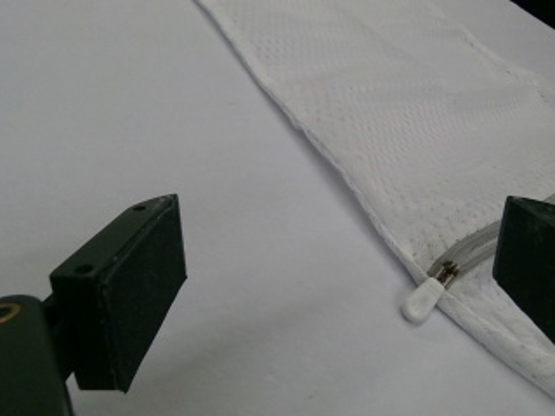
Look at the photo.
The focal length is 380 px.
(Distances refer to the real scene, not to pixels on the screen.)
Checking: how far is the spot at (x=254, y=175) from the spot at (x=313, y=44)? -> About 0.159 m, straight-line.
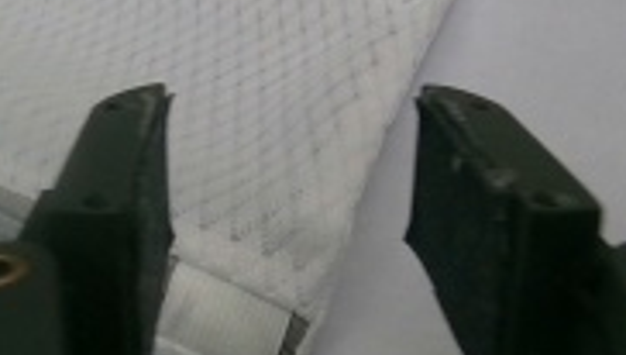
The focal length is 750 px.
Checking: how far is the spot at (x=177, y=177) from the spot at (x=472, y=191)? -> About 0.110 m, straight-line.
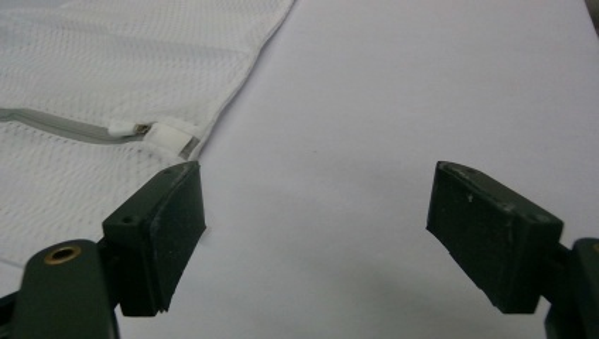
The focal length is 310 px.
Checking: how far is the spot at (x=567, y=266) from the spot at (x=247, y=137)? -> About 0.160 m, straight-line.
